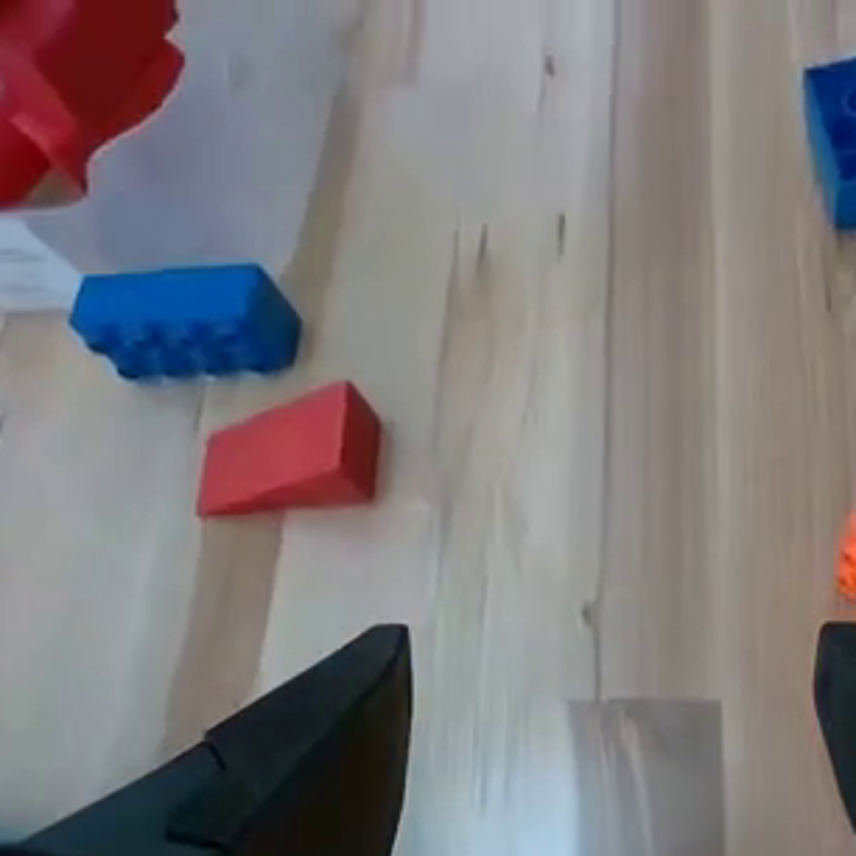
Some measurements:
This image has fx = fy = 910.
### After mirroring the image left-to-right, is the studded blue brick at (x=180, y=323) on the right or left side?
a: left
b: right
b

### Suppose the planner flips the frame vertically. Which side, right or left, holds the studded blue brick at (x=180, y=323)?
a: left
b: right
a

